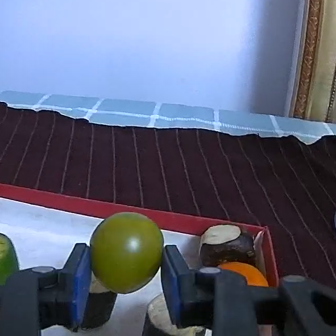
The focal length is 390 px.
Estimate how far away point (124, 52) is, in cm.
81.5
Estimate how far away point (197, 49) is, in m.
0.764
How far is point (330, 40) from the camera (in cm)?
57.2
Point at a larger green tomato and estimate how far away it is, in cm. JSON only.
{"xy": [126, 251], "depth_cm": 13.3}
